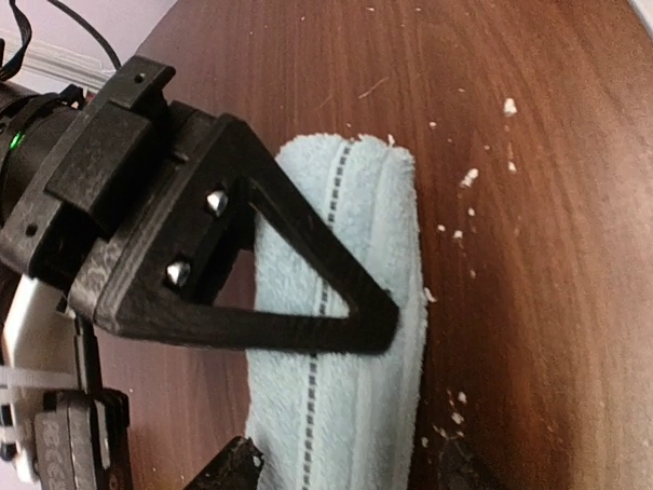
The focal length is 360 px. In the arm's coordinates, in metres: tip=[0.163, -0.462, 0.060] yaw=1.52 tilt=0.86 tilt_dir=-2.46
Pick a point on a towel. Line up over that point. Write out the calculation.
Towel: at (331, 416)
Where the gripper would land: (356, 454)
Error right in the picture ≈ -0.006 m
Error up in the picture ≈ 0.012 m
Picture right, in the arm's axes = (cos(yaw), sin(yaw)) = (cos(1.52), sin(1.52)) = (0.051, 0.999)
Picture up, in the arm's axes = (-sin(yaw), cos(yaw)) = (-0.999, 0.051)
Move = error right × picture right + error up × picture up = -0.006 × (0.051, 0.999) + 0.012 × (-0.999, 0.051) = (-0.012, -0.005) m
Target = tip + move = (0.163, -0.462) + (-0.012, -0.005) = (0.151, -0.467) m
Distance to move = √((-0.012)² + (-0.005)²) = 0.013 m
Lined up to begin with (within 0.02 m)? 0.013 < 0.02, so yes
